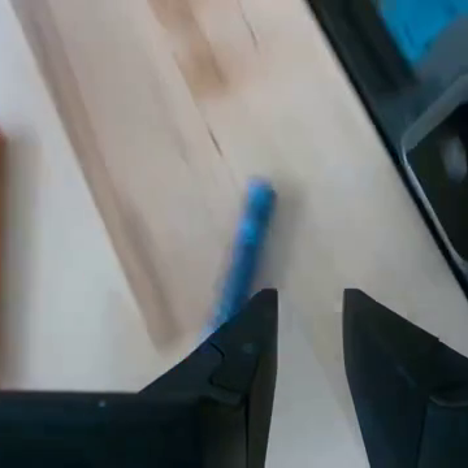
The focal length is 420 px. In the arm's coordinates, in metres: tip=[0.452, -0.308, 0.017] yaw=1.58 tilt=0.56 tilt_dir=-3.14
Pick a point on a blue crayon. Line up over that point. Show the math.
Blue crayon: at (243, 254)
Where the gripper would land: (307, 313)
Error right in the image: about -0.019 m
Error up in the image: about 0.017 m
Image right, in the arm's axes = (cos(yaw), sin(yaw)) = (cos(1.58), sin(1.58)) = (-0.009, 1.000)
Image up, in the arm's axes = (-sin(yaw), cos(yaw)) = (-1.000, -0.009)
Move = error right * image right + error up * image up = -0.019 * (-0.009, 1.000) + 0.017 * (-1.000, -0.009) = (-0.017, -0.019) m
Target = tip + move = (0.452, -0.308) + (-0.017, -0.019) = (0.435, -0.327) m
Distance to move = sqrt((-0.017)^2 + (-0.019)^2) = 0.025 m
Lined up to begin with (within 0.02 m)? 0.025 >= 0.02, so no
